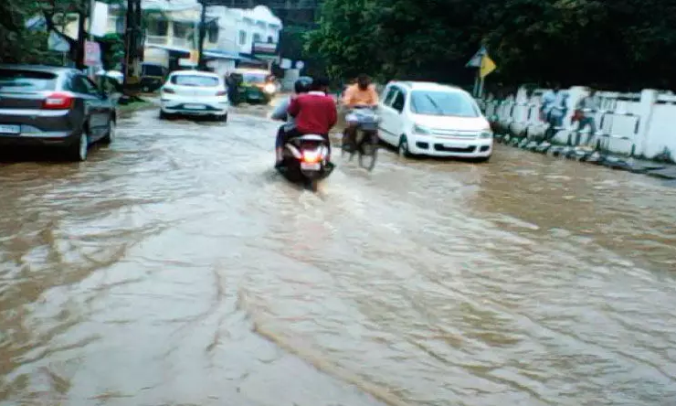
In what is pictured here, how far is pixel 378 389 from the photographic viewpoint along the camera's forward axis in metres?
3.55

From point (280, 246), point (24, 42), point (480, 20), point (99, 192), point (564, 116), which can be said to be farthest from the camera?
point (480, 20)

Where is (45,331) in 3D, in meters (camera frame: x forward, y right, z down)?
(4.03, -1.69, 0.74)

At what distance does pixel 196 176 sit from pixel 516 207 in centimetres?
449

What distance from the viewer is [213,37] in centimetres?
6456

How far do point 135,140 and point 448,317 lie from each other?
36.0 feet

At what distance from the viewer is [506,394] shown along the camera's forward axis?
3.61m

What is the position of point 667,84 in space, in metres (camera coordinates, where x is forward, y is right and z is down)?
(20.66, 9.71, -3.49)

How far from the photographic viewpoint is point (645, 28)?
18790mm

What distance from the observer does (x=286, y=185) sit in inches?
377

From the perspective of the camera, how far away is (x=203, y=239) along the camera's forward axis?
6370 mm

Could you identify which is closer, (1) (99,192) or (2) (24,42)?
(1) (99,192)

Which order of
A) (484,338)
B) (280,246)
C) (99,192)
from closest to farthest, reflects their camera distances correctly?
(484,338) < (280,246) < (99,192)

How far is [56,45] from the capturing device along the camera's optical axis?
20.9 meters

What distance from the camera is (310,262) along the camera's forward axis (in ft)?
19.1

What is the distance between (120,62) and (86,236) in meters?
42.8

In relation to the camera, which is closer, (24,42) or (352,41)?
(24,42)

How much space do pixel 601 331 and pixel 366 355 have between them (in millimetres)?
1718

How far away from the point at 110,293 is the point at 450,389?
7.95ft

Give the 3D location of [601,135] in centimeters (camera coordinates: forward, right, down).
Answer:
(1746, 657, -167)

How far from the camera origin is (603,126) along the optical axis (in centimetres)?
1753

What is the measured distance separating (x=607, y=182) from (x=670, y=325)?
8.28 m

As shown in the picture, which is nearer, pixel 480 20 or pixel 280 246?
pixel 280 246
